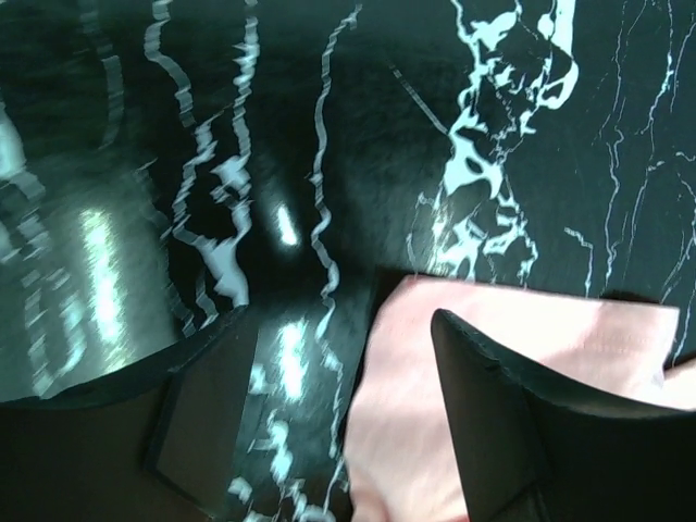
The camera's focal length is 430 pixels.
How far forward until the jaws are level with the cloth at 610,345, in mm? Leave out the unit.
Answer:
25
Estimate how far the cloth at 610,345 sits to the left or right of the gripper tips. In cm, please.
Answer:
right by 13.2
